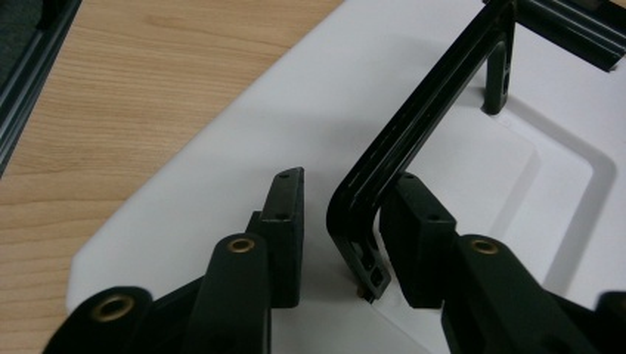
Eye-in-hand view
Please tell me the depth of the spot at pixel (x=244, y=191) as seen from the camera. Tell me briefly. Maybe 11.2 centimeters.
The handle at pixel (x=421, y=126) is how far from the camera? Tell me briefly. Approximately 7.9 centimeters.
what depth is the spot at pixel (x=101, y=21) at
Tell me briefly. The spot at pixel (x=101, y=21) sits about 17.4 centimeters away.
